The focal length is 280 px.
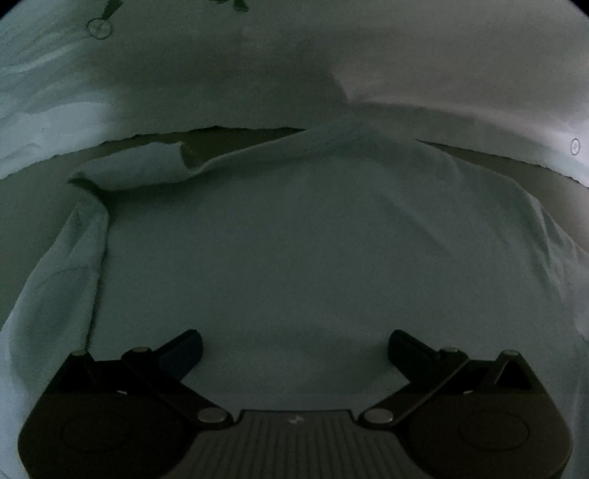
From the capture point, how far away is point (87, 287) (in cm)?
15.8

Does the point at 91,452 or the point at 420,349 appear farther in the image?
the point at 420,349

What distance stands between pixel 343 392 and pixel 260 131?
232mm

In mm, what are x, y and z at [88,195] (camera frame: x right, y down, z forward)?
(-167, -40, 185)

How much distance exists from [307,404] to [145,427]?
0.101 m

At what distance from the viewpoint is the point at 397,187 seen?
212 millimetres

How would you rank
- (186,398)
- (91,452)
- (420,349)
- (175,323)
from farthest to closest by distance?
(175,323) → (420,349) → (186,398) → (91,452)

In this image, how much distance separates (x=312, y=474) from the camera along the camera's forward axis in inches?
1.57

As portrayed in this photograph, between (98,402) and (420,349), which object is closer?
(98,402)

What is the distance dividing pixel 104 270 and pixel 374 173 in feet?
0.720

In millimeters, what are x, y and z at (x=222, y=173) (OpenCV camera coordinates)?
(-56, -52, 213)

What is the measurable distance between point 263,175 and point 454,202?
0.518 feet

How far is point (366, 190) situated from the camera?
208 mm

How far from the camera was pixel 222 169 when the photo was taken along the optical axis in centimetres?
21.5

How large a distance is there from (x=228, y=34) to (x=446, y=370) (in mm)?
254

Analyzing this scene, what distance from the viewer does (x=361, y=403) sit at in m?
0.128

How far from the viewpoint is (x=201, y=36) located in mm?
179

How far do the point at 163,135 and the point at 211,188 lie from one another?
11.5 cm

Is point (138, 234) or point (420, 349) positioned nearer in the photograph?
point (420, 349)

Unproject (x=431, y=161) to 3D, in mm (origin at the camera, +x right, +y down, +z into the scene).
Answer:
(123, -73, 230)

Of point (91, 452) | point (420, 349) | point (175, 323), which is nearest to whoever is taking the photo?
point (91, 452)

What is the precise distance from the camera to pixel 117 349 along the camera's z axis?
0.143 meters

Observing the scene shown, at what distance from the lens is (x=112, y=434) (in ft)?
0.142
